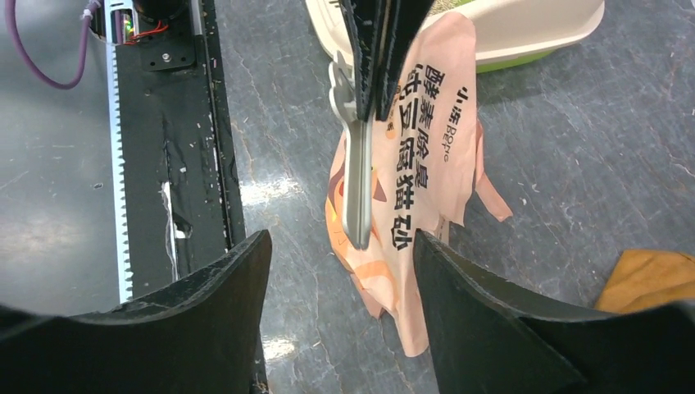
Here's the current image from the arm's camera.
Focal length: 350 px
range to the bag @ [428, 170] from gripper tips ... 16.9 centimetres
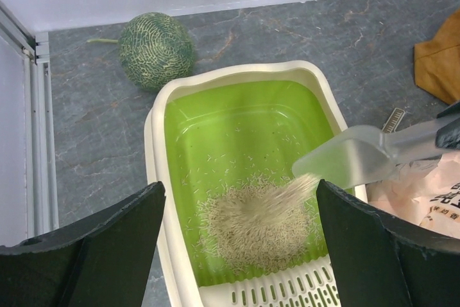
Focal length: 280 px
range to the translucent scoop @ [354, 160] from gripper tips ... 16.2 centimetres
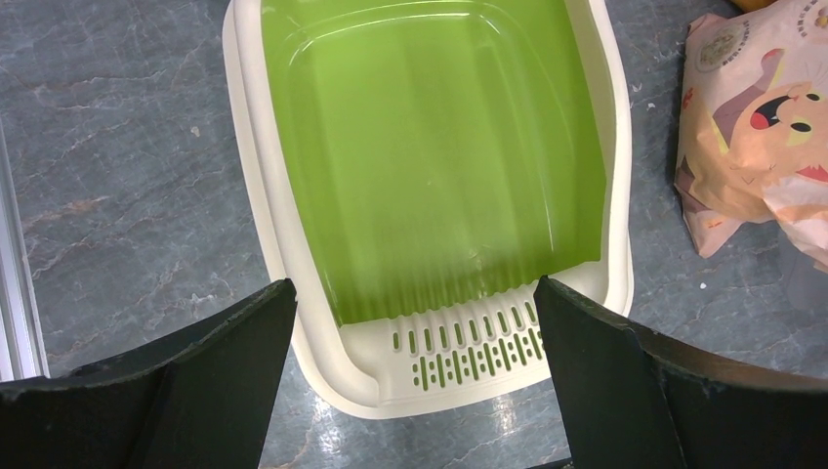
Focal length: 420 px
range to the litter box @ [438, 171] from gripper tips ... 27.1 centimetres
